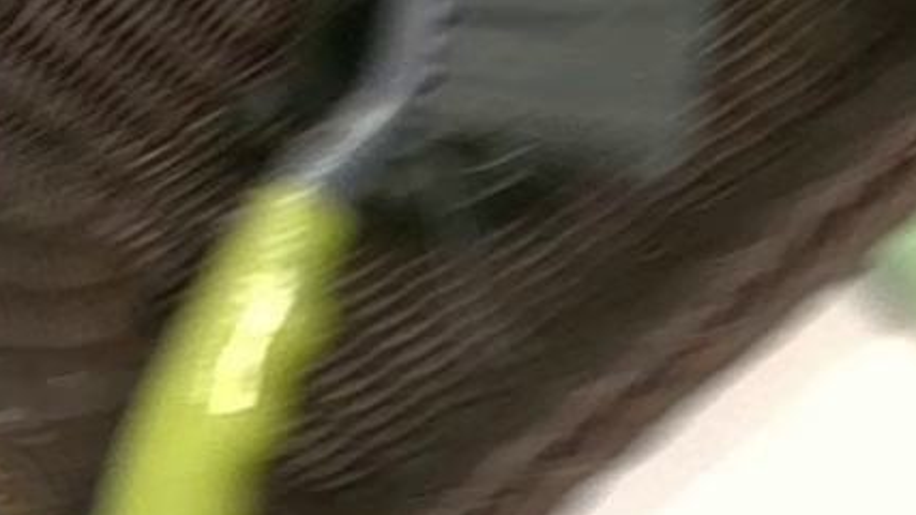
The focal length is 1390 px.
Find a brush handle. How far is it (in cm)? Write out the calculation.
Pixel: (245, 337)
Opposite edges: (125, 422), (263, 476)
Size in the image = √((263 - 125)² + (476 - 422)²) = 148 px
Real size ≈ 3.2 cm
Distance = focal length × real size / size in the image = 1390 × 3.2 / 148 = 30.1 cm
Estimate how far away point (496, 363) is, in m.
0.38
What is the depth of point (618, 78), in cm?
31.0
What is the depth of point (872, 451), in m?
0.36
